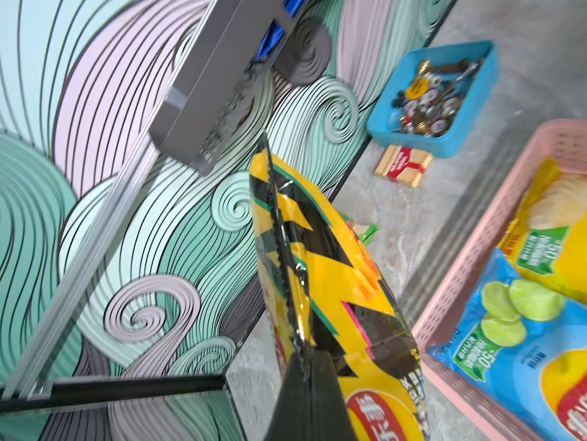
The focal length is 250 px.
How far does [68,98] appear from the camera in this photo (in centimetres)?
35.2

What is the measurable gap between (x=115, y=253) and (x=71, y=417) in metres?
0.30

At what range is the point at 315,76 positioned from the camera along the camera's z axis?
510 millimetres

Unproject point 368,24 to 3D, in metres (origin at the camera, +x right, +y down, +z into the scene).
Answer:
(0.160, -0.387, 0.518)

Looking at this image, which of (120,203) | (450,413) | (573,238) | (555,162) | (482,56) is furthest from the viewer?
(482,56)

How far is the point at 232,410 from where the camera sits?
0.65 meters

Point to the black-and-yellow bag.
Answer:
(328, 275)

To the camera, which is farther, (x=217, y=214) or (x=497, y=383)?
(x=217, y=214)

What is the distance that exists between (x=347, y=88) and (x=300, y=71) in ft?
0.41

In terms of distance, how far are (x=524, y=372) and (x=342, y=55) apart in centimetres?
56.8

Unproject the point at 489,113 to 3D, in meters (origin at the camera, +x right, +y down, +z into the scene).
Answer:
(0.353, -0.181, 0.423)

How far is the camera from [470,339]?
0.977ft

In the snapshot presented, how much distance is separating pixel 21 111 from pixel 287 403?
0.47m

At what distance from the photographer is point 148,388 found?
57.6 cm

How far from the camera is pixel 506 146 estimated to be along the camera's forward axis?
1.269 ft

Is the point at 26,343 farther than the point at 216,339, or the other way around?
the point at 216,339

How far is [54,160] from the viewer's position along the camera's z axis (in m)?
0.37

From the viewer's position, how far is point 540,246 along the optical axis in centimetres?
27.6
